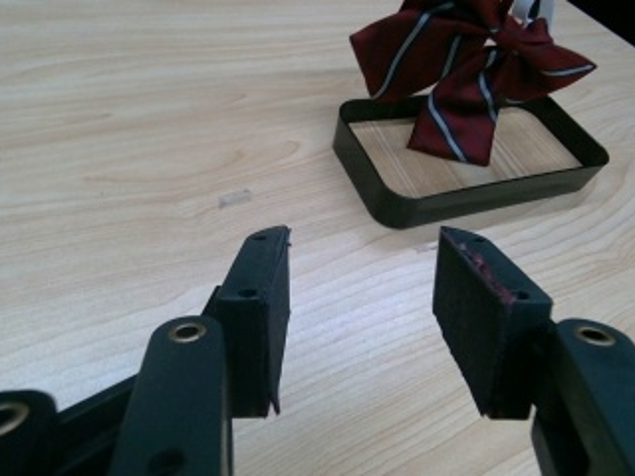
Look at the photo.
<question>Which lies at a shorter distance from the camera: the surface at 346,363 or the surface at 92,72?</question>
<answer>the surface at 346,363</answer>
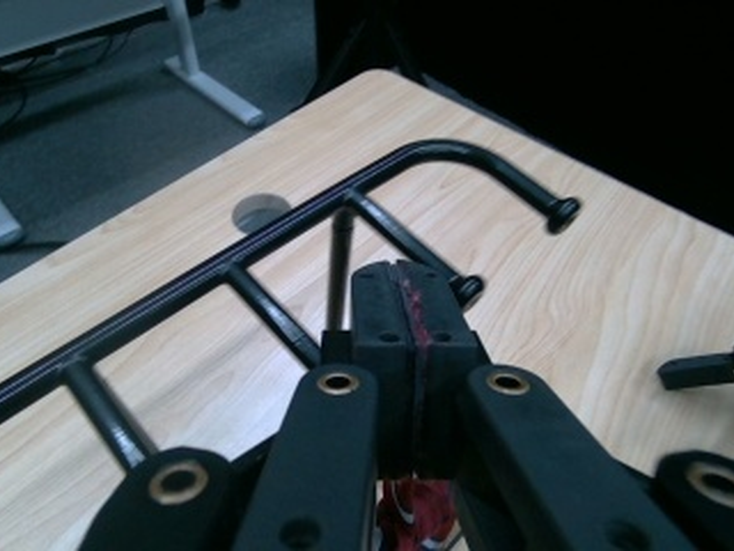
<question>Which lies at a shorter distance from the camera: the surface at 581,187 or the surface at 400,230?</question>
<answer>the surface at 400,230</answer>
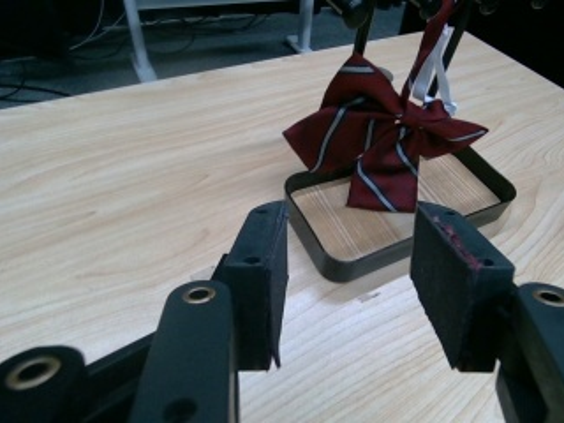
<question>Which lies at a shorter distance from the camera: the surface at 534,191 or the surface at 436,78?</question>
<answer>the surface at 436,78</answer>
